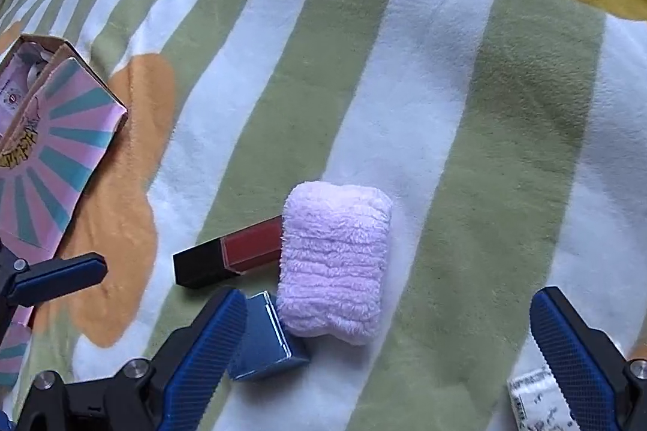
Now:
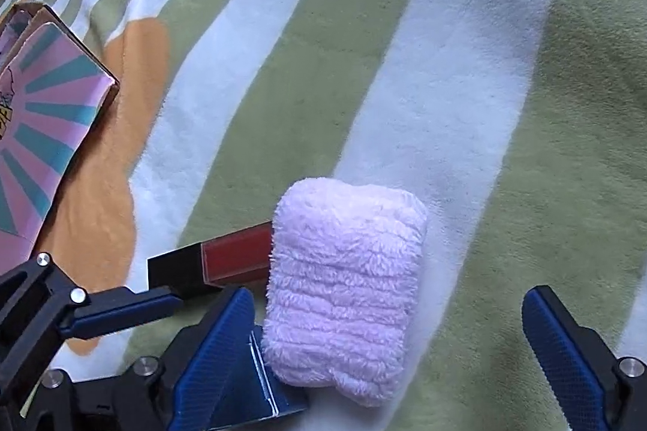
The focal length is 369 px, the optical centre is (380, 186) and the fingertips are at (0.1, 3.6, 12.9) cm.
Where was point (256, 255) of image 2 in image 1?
[269, 241]
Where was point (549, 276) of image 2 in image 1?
[482, 245]
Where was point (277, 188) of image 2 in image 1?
[279, 192]
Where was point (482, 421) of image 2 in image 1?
[445, 360]
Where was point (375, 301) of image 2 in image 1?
[358, 261]
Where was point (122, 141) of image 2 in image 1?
[137, 162]
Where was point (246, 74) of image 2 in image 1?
[246, 105]
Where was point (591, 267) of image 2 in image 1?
[514, 237]
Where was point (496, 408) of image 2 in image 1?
[455, 349]
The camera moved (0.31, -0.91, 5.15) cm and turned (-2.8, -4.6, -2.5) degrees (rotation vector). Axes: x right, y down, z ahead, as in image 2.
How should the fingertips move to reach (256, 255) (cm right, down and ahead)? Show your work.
Same point in image 1: (269, 241)
Lens distortion: small
Corrected for the turn = (269, 241) rotated by (2.8, 4.6, 2.5) degrees = (299, 218)
Parallax in x = 299 - 256 = 43 px
Pixels from centre = 299 - 380 = -81 px
Depth = (focal length × move right - pixels from centre × move ahead) / parallax = (369 × 0.31 - (-81) × 5.15) / 43 = (114.39 - (-417.15)) / 43 = 531.54 / 43 = 12.4 cm
Right of the camera ≈ -4.4 cm
Down from the camera ≈ 2.4 cm
Offset = (right, down, depth) - fingertips = (-4.4, 2.4, 12.4) - (0.1, 3.6, 12.9) = (-4.5, -1.2, -0.5) cm
Between the fingers? maybe
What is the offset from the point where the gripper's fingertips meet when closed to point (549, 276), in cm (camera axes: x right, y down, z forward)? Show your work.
Same point in image 1: (482, 245)
Lens distortion: too large to triangulate
Estimated depth ≈ 11.7 cm
Right of the camera ≈ 5.9 cm
Down from the camera ≈ 3.2 cm
Offset = (right, down, depth) - fingertips = (5.9, 3.2, 11.7) - (0.1, 3.6, 12.9) = (5.8, -0.4, -1.2) cm
Between the fingers? no
